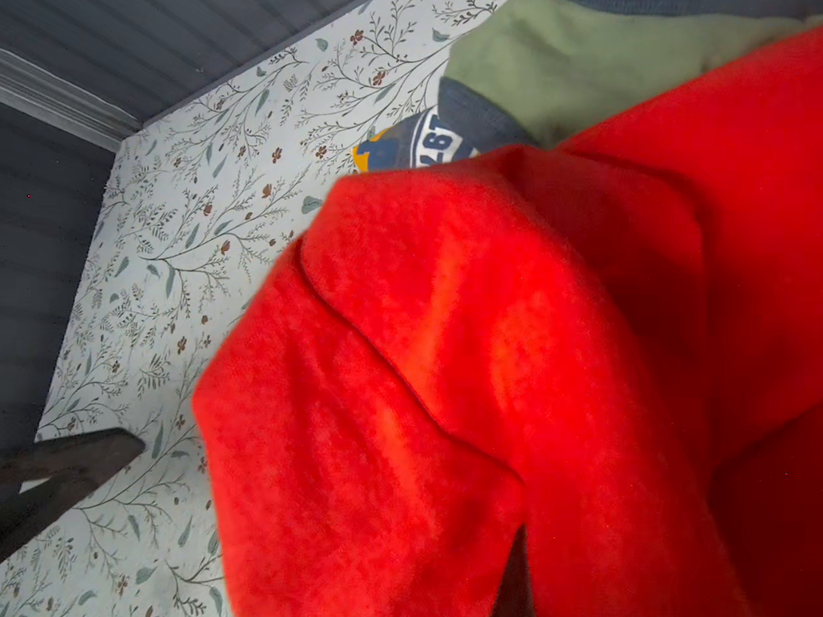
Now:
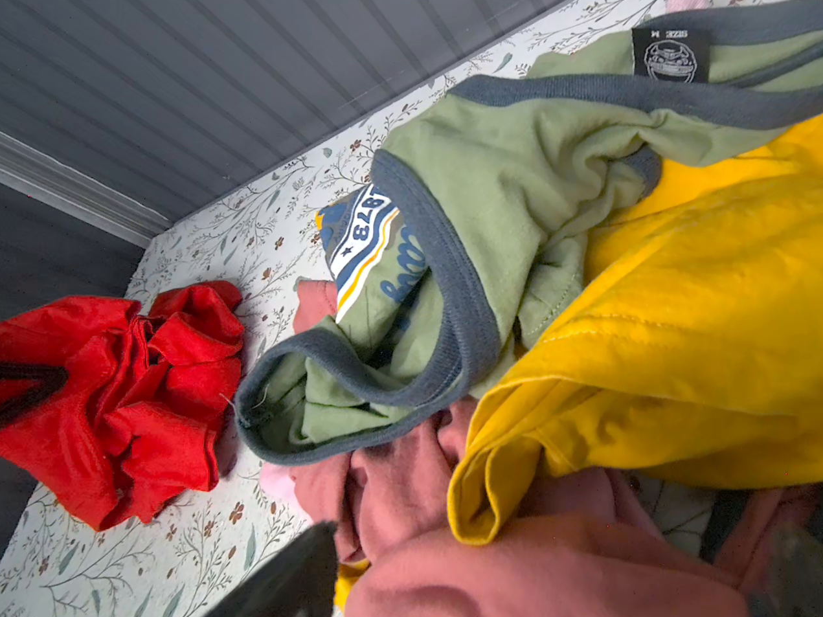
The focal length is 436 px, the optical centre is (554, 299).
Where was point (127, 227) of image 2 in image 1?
[93, 128]
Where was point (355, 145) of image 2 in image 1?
[357, 37]
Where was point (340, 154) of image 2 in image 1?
[339, 48]
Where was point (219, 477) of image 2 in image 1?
hidden
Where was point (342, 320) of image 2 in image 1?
hidden
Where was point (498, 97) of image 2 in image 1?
out of view
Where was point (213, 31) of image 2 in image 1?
out of view
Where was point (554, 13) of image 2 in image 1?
out of view
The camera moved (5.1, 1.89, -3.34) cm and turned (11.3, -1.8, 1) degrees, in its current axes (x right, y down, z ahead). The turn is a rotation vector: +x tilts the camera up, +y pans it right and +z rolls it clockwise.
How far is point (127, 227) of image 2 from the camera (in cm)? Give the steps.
Same point in image 1: (93, 128)
Lens distortion: small, but non-square pixels can throw off triangulation
Depth by eye ≈ 74.5 cm
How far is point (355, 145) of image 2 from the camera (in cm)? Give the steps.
Same point in image 1: (357, 37)
Lens distortion: small, but non-square pixels can throw off triangulation
Depth by eye ≈ 54.0 cm
